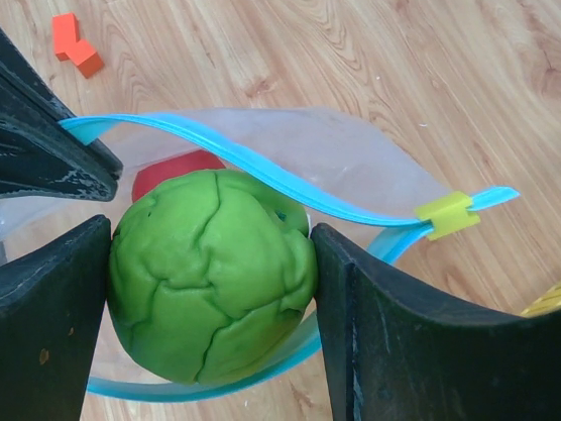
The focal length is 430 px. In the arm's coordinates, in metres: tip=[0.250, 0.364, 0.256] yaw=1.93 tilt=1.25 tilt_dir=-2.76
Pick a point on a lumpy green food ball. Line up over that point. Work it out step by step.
Lumpy green food ball: pixel (212, 285)
Going straight down, the gripper lands at: (210, 228)
Error right in the picture ≈ 0.004 m
Error up in the picture ≈ -0.023 m
Picture right, in the arm's axes = (cos(yaw), sin(yaw)) = (cos(1.93), sin(1.93)) = (-0.352, 0.936)
Picture up, in the arm's axes = (-sin(yaw), cos(yaw)) = (-0.936, -0.352)
Move = error right · picture right + error up · picture up = 0.004 · (-0.352, 0.936) + (-0.023) · (-0.936, -0.352) = (0.020, 0.012) m
New position = tip + move = (0.250, 0.364) + (0.020, 0.012) = (0.270, 0.376) m
Distance to move = √(0.020² + 0.012²) = 0.023 m
Lined up already (within 0.02 m)? 0.023 ≥ 0.02, so no
